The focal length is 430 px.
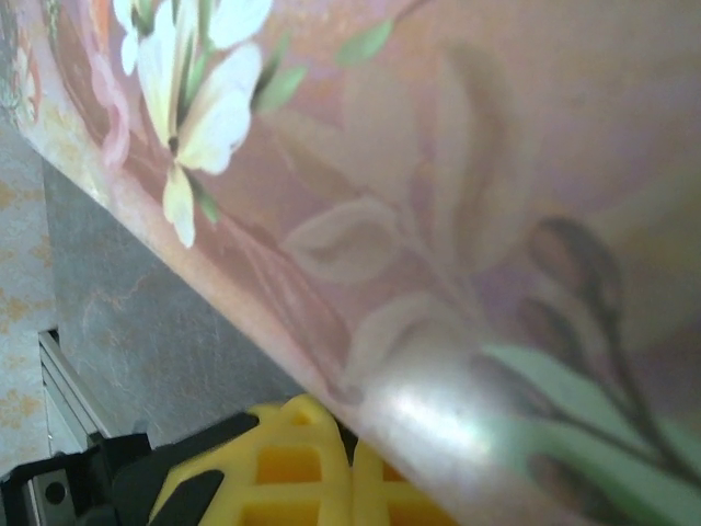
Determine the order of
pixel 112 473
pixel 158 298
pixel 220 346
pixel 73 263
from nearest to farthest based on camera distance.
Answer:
pixel 112 473
pixel 220 346
pixel 158 298
pixel 73 263

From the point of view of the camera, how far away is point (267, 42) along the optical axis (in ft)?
0.172

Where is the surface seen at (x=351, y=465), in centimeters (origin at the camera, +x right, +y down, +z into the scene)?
(-0.1, 3.2, 6.6)

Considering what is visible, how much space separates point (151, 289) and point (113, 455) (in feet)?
0.499

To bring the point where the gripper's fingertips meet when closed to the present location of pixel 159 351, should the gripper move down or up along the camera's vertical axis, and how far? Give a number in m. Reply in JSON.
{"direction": "down", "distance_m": 0.025}

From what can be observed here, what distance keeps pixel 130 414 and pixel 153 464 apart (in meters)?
0.273

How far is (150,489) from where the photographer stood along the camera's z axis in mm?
108

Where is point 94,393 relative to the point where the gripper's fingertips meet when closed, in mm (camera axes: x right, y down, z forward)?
(-253, 95, 318)

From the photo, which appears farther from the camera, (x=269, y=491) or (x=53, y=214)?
(x=53, y=214)

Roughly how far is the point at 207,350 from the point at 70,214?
9.58 inches

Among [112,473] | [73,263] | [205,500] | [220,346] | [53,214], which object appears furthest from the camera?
[53,214]

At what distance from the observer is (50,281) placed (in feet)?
1.790

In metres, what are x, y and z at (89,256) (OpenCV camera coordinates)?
(-0.225, -0.002, 0.359)

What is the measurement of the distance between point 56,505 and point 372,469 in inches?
4.69

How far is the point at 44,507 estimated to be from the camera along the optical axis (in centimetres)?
12.5

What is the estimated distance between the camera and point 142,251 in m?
0.277

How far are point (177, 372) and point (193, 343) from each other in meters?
0.036

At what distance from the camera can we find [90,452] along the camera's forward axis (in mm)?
140

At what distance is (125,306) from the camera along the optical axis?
31.4 centimetres

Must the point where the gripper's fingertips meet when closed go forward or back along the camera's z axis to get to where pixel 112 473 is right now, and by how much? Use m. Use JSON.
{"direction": "forward", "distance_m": 0.043}

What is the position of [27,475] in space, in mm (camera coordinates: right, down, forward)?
(-97, 64, 126)

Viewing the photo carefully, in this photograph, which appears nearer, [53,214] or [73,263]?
[73,263]

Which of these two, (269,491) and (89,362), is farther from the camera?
(89,362)

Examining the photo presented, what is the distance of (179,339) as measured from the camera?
0.847 feet

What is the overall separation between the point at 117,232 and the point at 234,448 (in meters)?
0.282

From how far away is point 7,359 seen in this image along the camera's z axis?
53.6 centimetres

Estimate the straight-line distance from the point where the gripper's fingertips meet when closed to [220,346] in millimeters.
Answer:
149
